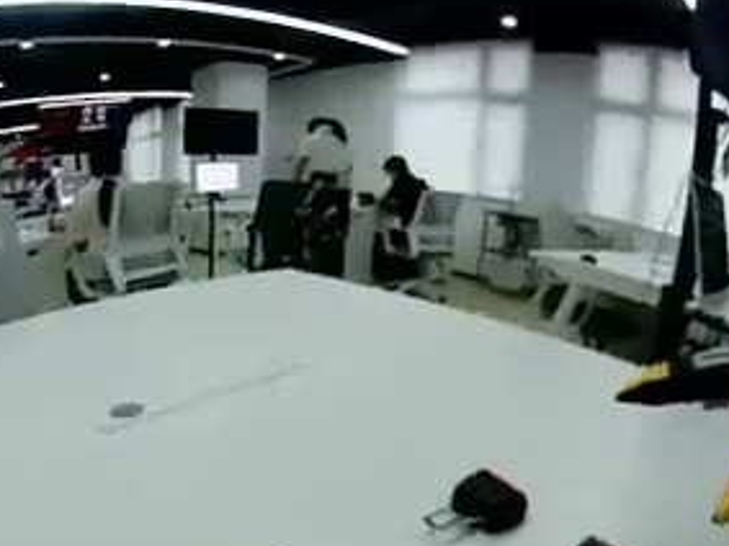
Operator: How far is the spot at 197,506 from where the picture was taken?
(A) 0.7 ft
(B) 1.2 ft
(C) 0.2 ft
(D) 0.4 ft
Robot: (B) 1.2 ft
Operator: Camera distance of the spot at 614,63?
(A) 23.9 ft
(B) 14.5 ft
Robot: (B) 14.5 ft
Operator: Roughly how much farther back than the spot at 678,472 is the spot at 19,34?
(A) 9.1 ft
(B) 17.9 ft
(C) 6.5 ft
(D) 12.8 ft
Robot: (D) 12.8 ft
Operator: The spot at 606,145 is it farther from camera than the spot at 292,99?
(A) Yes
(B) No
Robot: (B) No
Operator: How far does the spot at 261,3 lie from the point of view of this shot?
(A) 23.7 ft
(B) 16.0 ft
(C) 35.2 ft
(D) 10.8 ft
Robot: (B) 16.0 ft
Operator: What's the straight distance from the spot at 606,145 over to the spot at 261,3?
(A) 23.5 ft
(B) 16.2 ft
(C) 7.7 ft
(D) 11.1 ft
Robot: (D) 11.1 ft
